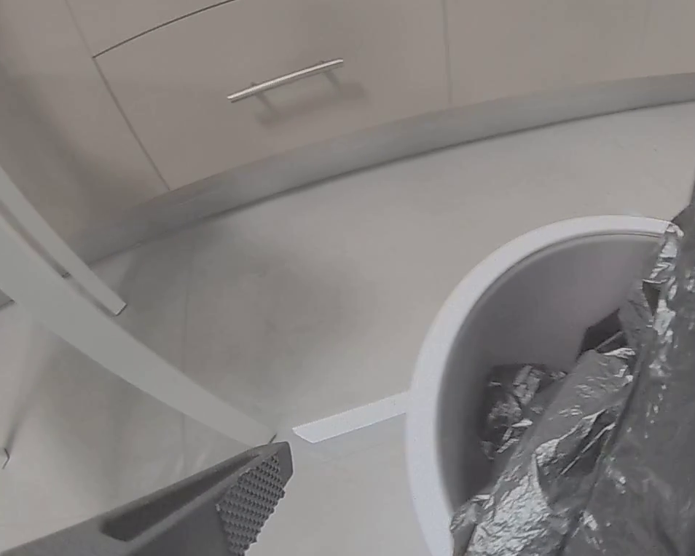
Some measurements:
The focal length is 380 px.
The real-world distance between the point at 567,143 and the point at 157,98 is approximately 0.675 meters.
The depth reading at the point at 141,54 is 0.421 meters.
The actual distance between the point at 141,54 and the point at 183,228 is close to 0.336 meters.
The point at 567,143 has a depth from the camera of 0.595 meters.
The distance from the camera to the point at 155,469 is 0.430 meters.
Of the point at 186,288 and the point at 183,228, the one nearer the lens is the point at 186,288.
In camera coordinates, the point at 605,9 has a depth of 0.416 meters.
